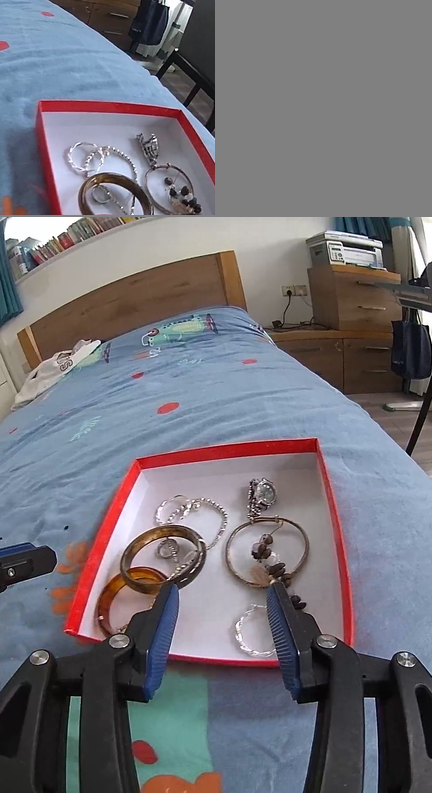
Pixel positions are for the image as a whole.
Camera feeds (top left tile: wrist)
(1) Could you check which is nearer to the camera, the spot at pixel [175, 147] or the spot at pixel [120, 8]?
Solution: The spot at pixel [175, 147].
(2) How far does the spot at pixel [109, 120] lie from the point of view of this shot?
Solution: 30.5 centimeters.
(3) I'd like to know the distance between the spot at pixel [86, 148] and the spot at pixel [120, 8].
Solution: 169.0 centimeters.
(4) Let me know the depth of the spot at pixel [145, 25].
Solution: 161.1 centimeters.
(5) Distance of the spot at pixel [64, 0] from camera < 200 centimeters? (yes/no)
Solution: Yes.
